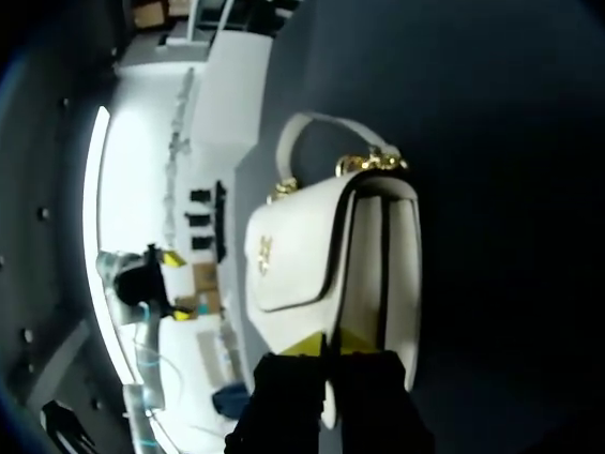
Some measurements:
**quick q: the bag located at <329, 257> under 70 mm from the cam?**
Nope.

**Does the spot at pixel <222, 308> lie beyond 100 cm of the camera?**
Yep.

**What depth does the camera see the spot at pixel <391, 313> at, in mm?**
121 mm.

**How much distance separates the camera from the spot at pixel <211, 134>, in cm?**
41.0 cm.

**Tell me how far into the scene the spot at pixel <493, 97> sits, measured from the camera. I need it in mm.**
66 mm.

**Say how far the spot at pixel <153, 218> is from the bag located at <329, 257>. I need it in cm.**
243.1 cm.

